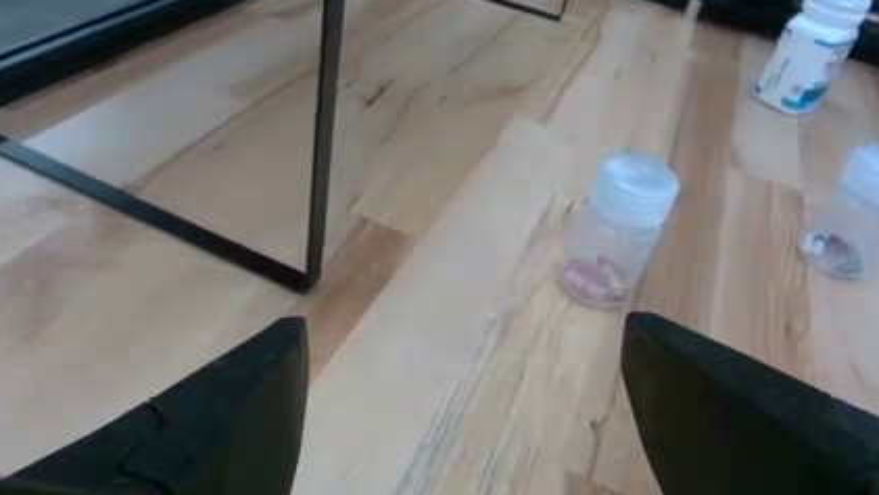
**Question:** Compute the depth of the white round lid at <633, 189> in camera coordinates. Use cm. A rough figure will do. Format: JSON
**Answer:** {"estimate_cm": 27}

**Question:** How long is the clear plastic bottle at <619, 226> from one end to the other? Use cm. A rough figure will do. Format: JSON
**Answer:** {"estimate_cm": 7}

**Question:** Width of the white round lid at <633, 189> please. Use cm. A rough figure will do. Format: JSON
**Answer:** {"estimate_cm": 3}

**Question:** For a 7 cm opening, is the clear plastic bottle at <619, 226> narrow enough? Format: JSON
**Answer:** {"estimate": true}

